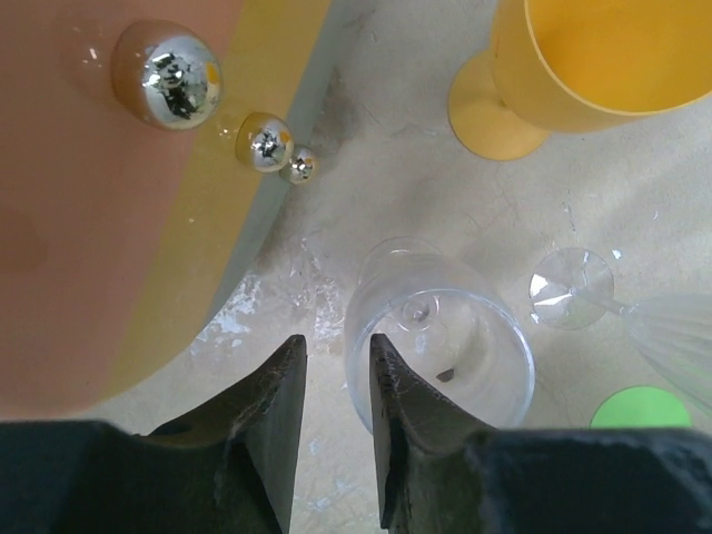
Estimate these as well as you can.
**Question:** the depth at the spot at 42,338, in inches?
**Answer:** 4.1 inches.

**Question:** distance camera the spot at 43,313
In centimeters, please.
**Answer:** 10.1 centimeters.

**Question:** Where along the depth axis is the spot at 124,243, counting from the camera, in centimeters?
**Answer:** 12.0 centimeters.

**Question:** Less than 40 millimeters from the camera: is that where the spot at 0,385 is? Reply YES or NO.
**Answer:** NO.

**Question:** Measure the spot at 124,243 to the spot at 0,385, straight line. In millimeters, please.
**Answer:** 44 millimeters.

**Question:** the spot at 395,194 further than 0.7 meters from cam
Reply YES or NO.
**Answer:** NO.

